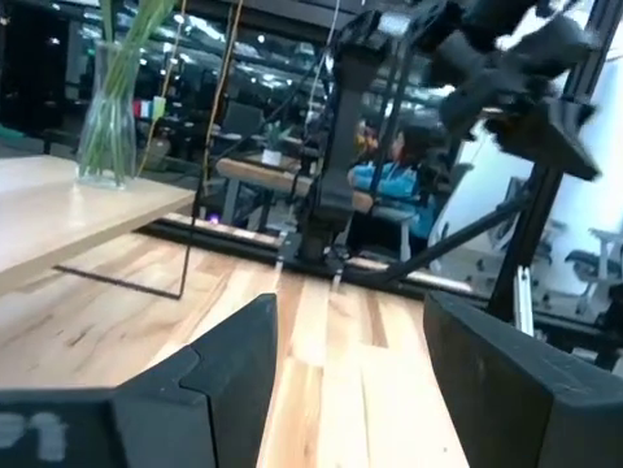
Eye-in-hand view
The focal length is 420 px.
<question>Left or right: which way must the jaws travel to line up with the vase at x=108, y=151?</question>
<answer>Left.</answer>
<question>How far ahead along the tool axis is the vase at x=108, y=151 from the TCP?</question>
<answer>35.3 centimeters.</answer>
